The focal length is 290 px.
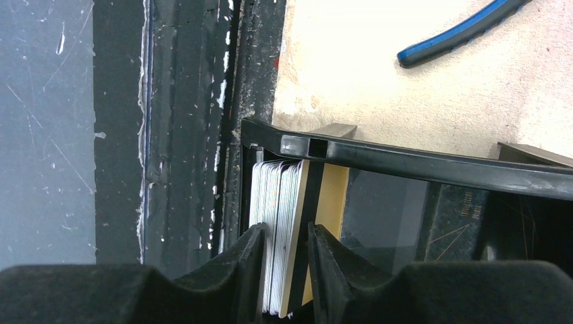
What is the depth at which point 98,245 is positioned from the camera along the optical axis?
0.848 ft

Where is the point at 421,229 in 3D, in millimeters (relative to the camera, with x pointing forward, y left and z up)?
(179, -80, -39)

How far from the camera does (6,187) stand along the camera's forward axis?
28.0cm

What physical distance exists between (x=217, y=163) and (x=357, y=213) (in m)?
0.10

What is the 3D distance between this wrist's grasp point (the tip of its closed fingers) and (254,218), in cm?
1.9

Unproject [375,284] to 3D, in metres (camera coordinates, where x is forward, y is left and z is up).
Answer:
(0.071, -0.020, -0.029)

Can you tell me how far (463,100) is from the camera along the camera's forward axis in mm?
162

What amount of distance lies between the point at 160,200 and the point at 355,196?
15.2 centimetres

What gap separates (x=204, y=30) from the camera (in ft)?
0.64

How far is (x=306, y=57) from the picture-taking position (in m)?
0.18

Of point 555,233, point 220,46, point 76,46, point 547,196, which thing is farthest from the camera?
point 76,46

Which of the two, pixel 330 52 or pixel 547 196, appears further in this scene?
pixel 330 52

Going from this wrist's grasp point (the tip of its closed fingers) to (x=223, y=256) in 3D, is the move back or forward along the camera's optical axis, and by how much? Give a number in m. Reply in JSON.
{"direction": "back", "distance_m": 0.048}

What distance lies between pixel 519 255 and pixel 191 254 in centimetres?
22.2

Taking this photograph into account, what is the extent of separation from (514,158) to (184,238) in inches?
8.80

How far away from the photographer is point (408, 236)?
0.596ft

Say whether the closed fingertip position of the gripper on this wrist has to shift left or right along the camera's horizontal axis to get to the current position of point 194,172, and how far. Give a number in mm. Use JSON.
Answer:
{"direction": "left", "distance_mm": 71}

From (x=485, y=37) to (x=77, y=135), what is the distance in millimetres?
297

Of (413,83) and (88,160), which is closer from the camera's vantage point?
(413,83)

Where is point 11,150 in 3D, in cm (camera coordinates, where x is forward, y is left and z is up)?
(26.7, 25.9, 1.4)

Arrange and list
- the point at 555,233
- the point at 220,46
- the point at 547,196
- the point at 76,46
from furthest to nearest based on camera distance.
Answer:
1. the point at 76,46
2. the point at 220,46
3. the point at 555,233
4. the point at 547,196

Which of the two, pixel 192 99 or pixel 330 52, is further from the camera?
pixel 192 99

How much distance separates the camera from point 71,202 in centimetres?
25.8

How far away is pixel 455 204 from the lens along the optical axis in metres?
0.17

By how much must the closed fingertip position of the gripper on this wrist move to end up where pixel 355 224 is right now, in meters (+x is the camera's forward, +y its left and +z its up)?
(0.044, -0.043, -0.002)

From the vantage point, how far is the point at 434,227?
177 millimetres

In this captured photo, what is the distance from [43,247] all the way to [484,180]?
1.196 ft
